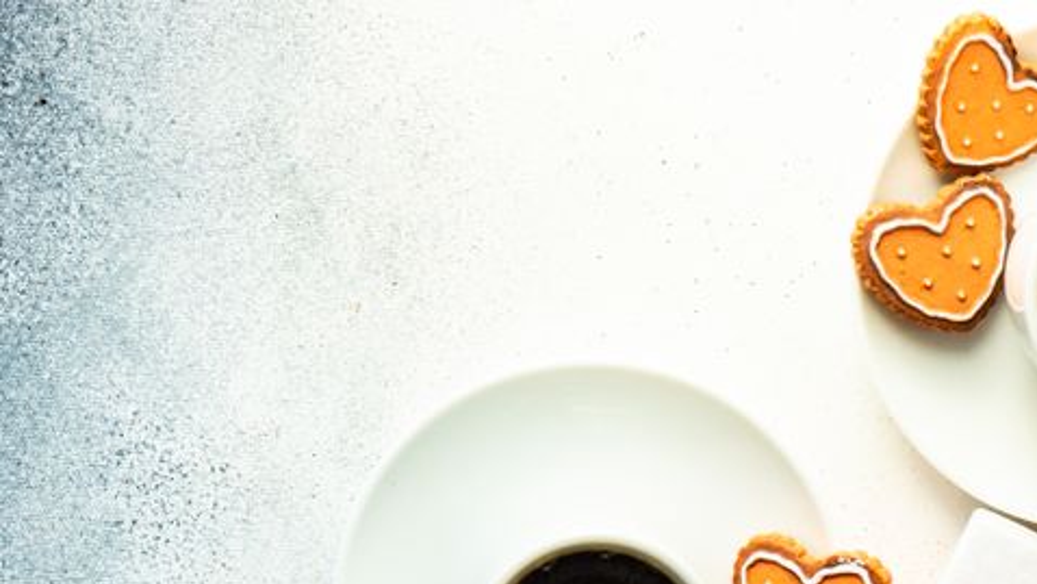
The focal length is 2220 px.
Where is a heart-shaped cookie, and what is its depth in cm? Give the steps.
Pixel: (938, 252)
Edge pixels: (866, 287), (1012, 218)
Apparent size = √((1012 - 866)² + (287 - 218)²) = 161 px
True size ≈ 3.8 cm
Depth = focal length · true size / apparent size = 2220 · 3.8 / 161 = 52.4 cm
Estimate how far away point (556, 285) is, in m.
0.57
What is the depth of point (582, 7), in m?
0.57
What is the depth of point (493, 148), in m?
0.57
